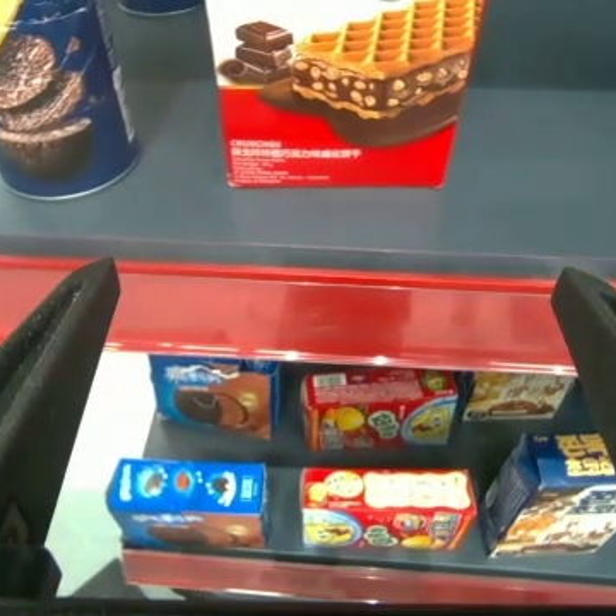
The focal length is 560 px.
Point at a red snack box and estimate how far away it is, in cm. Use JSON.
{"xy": [368, 507], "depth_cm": 47.6}
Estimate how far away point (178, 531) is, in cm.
50.1
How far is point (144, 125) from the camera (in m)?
0.284
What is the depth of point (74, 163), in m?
0.239
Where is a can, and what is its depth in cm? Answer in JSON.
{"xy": [26, 48], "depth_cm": 20.3}
